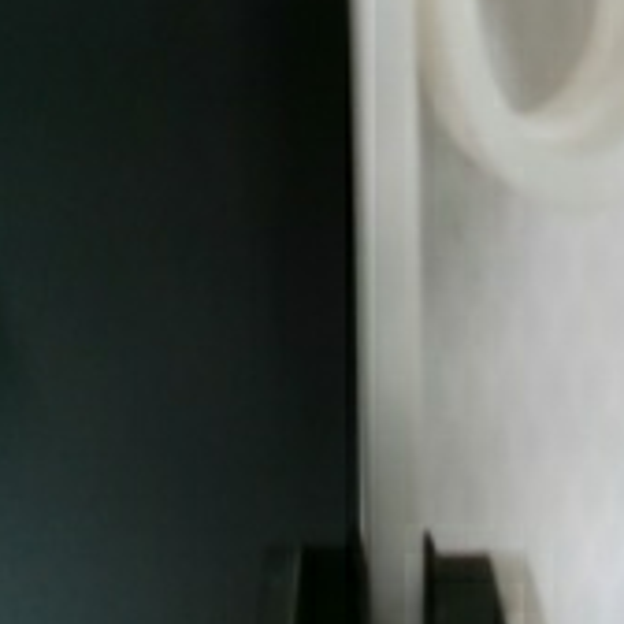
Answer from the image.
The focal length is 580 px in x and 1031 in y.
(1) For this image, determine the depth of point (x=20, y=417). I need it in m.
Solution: 0.131m
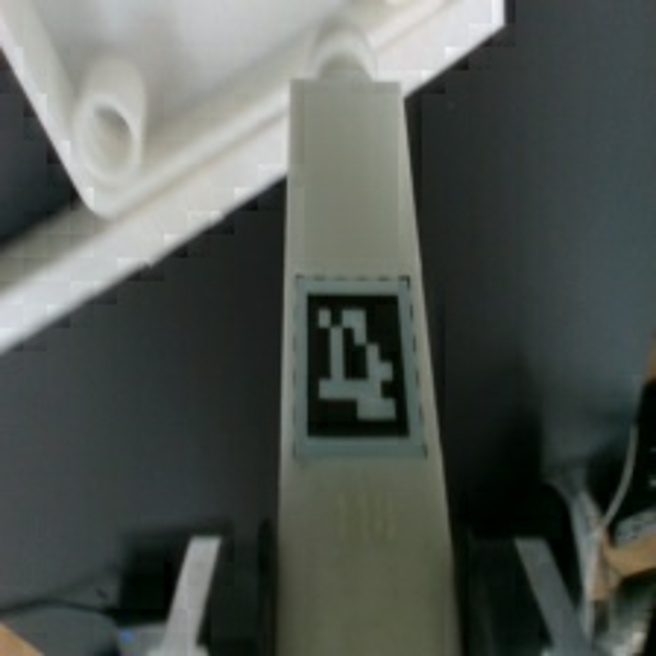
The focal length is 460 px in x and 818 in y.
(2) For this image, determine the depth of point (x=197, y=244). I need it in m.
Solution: 0.325m
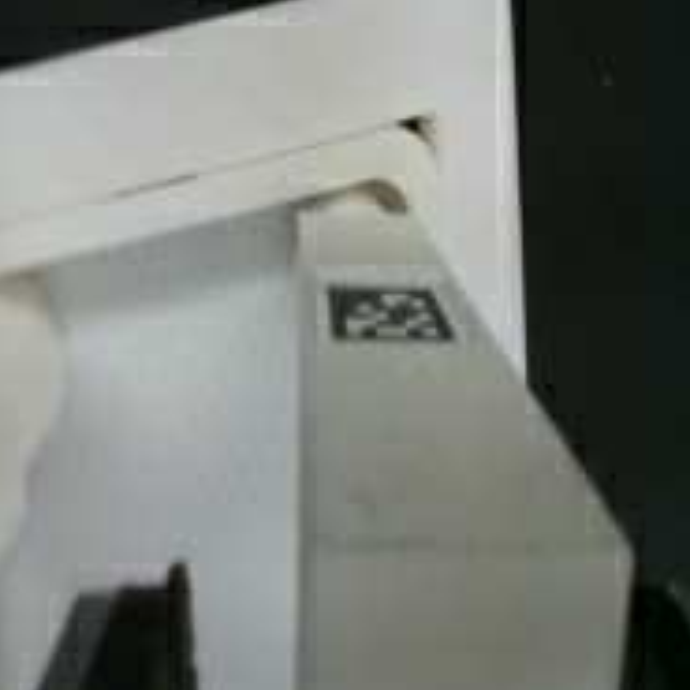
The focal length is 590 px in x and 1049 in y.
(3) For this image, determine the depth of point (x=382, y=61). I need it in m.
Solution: 0.149m
